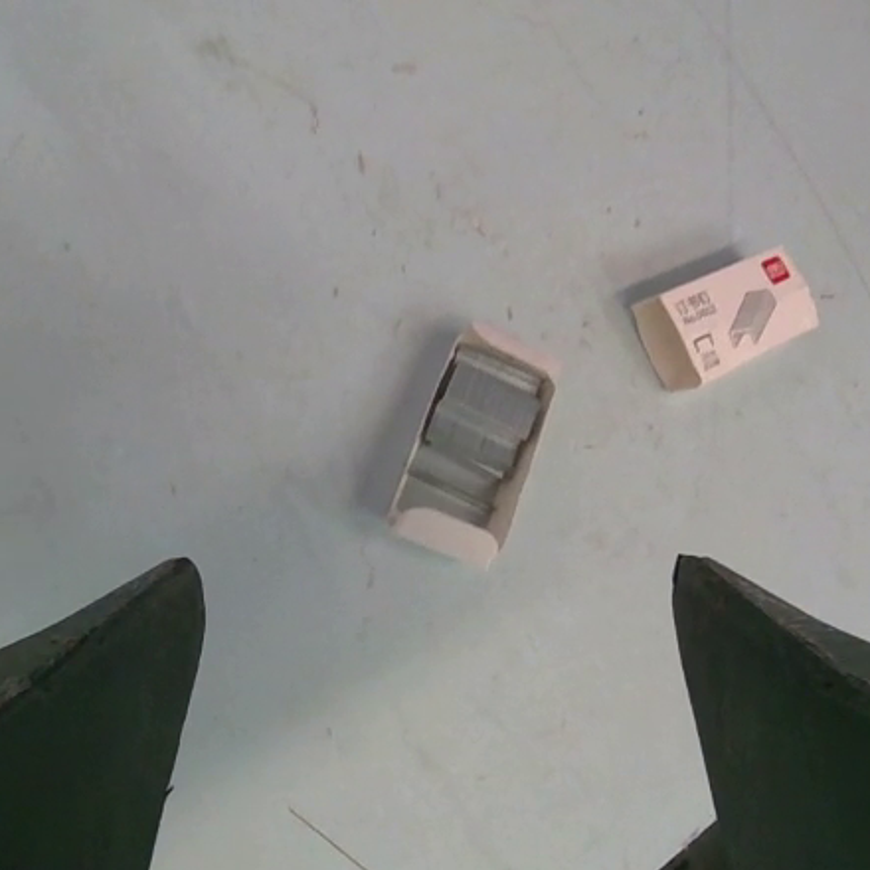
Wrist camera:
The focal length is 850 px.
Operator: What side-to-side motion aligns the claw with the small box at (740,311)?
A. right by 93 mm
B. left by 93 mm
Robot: A
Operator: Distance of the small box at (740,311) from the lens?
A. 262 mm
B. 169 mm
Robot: A
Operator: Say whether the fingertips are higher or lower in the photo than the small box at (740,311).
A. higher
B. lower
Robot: B
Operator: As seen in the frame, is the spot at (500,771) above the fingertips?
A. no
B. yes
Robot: A
